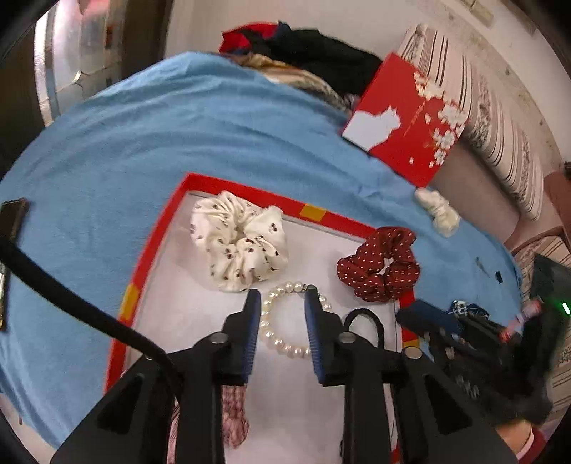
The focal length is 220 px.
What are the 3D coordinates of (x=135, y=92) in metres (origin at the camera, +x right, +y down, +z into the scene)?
(-0.279, -0.276, 0.271)

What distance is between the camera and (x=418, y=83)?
30.3 cm

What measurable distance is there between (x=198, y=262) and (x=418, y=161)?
0.470 meters

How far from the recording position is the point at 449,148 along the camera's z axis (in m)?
0.362

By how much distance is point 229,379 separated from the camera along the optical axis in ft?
0.205

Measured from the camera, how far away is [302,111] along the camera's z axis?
0.397 metres

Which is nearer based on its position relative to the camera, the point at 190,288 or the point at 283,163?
the point at 190,288

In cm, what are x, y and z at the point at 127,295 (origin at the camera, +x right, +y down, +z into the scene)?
(-10.8, 3.8, 12.0)

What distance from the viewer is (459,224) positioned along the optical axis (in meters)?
0.452

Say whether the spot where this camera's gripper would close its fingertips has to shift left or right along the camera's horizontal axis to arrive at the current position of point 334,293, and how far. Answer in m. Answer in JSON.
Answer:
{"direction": "right", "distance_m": 0.050}

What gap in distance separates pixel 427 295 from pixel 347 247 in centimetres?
15.3

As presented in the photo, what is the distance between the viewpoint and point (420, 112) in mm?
336

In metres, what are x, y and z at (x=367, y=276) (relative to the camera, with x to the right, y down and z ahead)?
(0.079, 0.035, 0.196)

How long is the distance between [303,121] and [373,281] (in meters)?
0.332

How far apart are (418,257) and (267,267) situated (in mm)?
251

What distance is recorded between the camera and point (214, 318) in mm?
159

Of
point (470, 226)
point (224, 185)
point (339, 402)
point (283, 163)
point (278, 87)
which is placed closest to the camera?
point (339, 402)

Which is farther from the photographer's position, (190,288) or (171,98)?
(171,98)

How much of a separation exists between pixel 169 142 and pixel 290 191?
0.176 metres

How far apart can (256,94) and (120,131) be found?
273mm

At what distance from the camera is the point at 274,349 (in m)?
0.160

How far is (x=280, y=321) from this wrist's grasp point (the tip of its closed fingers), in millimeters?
56

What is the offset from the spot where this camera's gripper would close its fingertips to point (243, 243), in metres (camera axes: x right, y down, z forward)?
(-0.031, -0.032, 0.036)

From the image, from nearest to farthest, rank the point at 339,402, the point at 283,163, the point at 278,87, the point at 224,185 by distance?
the point at 339,402
the point at 224,185
the point at 283,163
the point at 278,87

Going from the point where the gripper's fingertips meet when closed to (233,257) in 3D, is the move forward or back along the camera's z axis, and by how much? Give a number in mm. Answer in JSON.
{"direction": "forward", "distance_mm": 33}

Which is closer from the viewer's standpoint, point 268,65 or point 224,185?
point 224,185

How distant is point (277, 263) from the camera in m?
0.179
